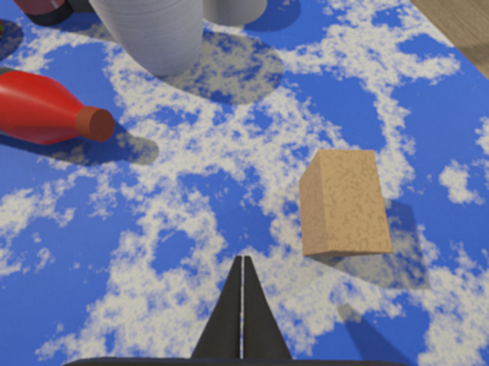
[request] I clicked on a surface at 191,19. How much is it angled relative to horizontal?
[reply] 86 deg
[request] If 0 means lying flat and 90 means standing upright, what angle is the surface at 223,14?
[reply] 90 deg
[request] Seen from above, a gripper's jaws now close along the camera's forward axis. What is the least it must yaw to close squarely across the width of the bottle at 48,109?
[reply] 16 deg
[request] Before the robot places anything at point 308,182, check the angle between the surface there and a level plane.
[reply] 90 deg
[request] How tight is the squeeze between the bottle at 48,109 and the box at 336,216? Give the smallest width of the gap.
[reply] 0.19 m
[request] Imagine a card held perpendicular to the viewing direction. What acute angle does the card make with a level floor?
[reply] 20 deg
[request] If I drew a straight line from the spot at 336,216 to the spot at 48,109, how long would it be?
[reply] 0.24 m
